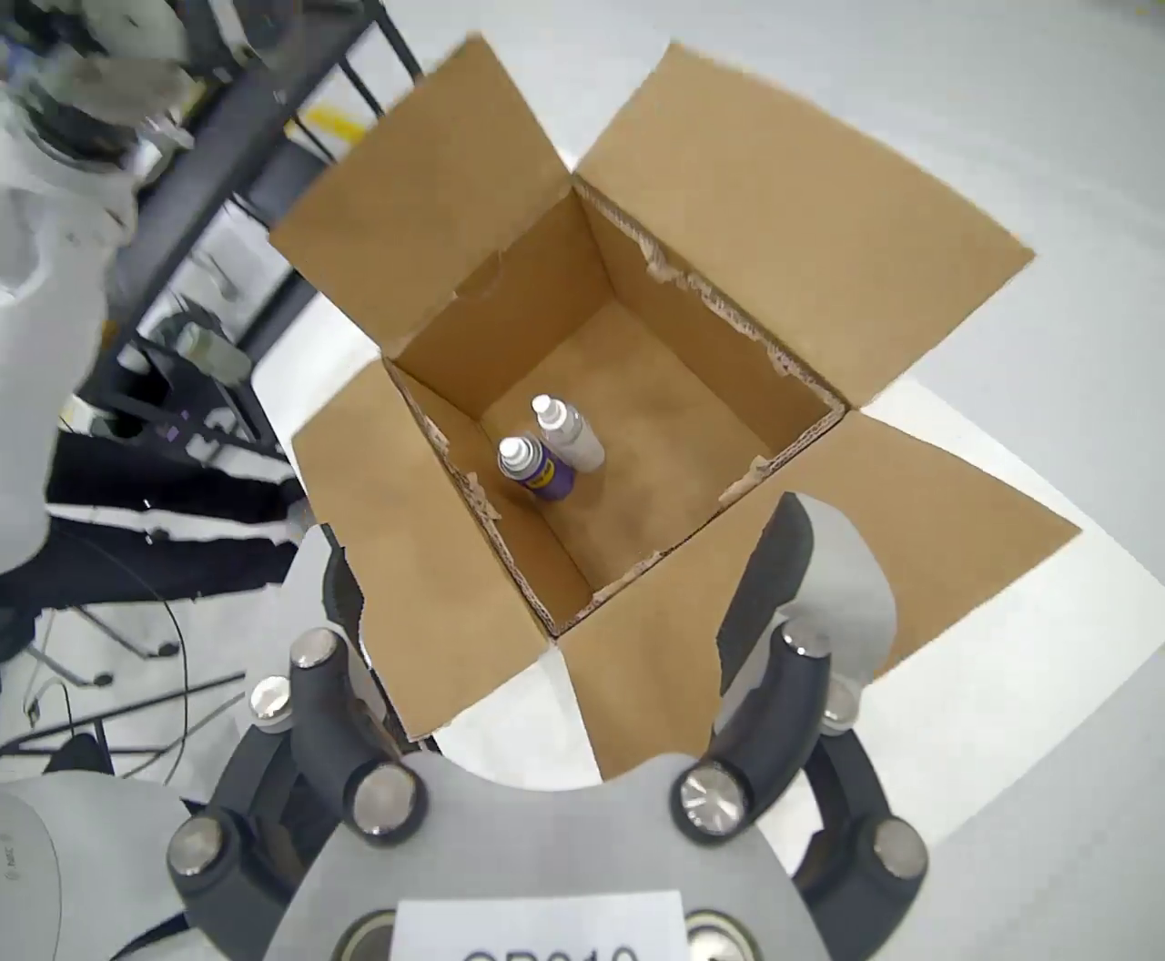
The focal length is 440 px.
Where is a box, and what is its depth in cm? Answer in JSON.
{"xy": [738, 268], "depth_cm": 29.6}
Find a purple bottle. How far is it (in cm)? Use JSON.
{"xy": [528, 461], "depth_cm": 38.0}
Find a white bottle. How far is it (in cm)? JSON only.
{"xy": [568, 435], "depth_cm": 38.6}
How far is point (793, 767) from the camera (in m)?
0.07
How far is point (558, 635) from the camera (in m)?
0.30
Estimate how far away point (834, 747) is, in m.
0.08
